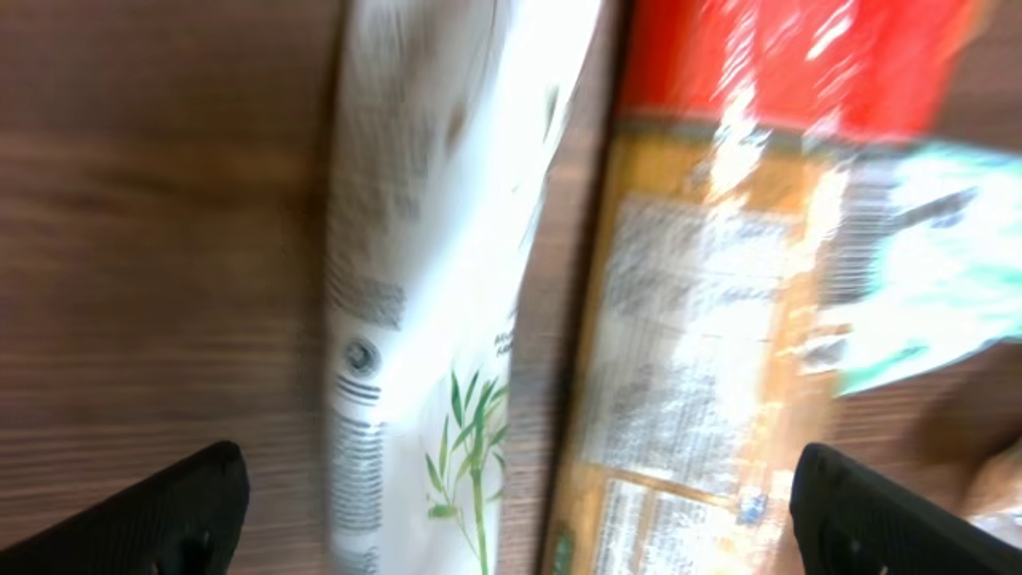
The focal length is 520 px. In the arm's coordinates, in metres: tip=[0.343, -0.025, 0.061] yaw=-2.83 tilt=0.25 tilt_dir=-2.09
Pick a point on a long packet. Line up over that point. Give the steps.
Long packet: pixel (772, 82)
Going straight down, the gripper lands at: (481, 381)
Error right in the picture ≈ 0.067 m
Error up in the picture ≈ 0.072 m
Picture right, in the arm's axes = (cos(yaw), sin(yaw)) = (cos(-2.83), sin(-2.83)) = (-0.952, -0.307)
Picture up, in the arm's axes = (-sin(yaw), cos(yaw)) = (0.307, -0.952)
Move = error right × picture right + error up × picture up = 0.067 × (-0.952, -0.307) + 0.072 × (0.307, -0.952) = (-0.042, -0.089) m
New position = tip + move = (0.343, -0.025) + (-0.042, -0.089) = (0.301, -0.114) m
Length of the move = √((-0.042)² + (-0.089)²) = 0.098 m
Already lined up (within 0.02 m)? 0.098 ≥ 0.02, so no
